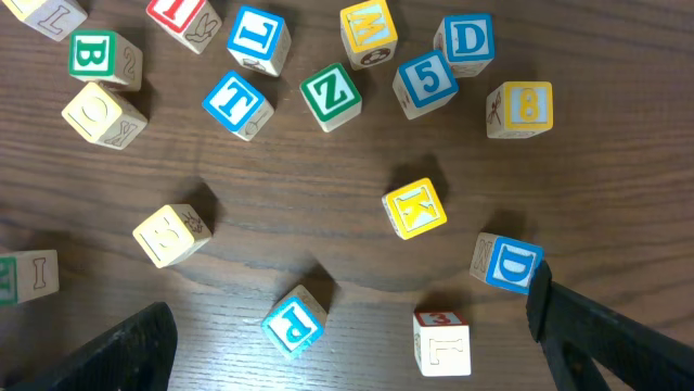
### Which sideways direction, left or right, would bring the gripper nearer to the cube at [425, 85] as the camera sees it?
Right

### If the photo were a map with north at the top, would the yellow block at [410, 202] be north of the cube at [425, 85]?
No

